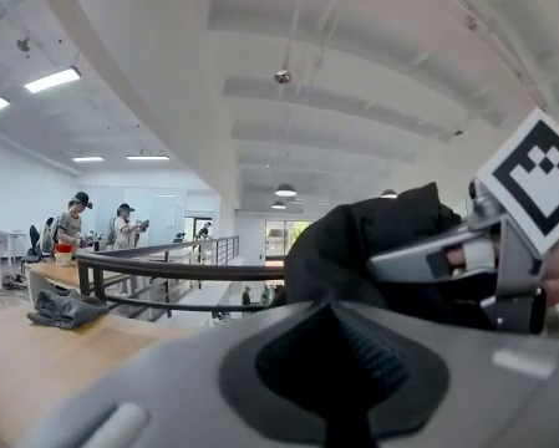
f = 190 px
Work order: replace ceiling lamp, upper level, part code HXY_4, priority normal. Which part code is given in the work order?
HXY_4

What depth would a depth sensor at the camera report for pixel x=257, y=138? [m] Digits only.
4.4

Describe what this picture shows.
A gripper's wide-angle view shows black fabric close up, a wooden table with a crumpled dark cloth, a railing, and people in caps in a bright white indoor space.

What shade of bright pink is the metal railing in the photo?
It's not pink; it's dark.

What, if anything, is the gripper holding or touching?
It appears to be holding a piece of black fabric.

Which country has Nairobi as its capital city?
Nairobi is the capital of Kenya.

